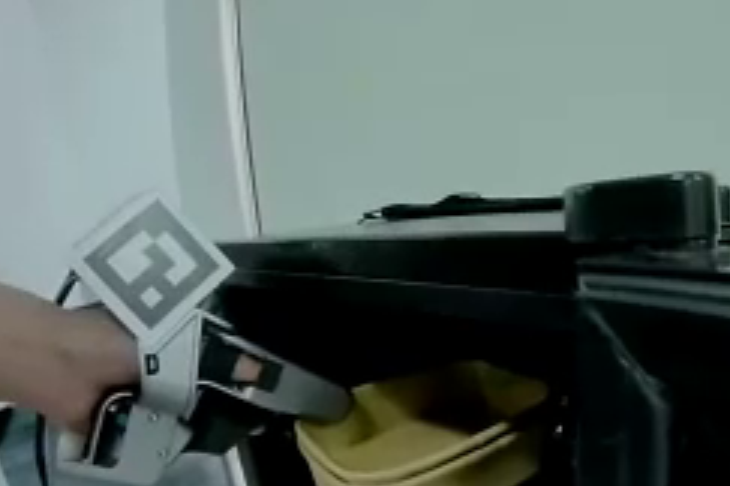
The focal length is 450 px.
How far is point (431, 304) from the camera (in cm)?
19.3
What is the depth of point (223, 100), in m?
1.147
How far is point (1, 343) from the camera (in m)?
0.197
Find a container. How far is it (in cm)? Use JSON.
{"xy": [425, 436], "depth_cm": 32.8}
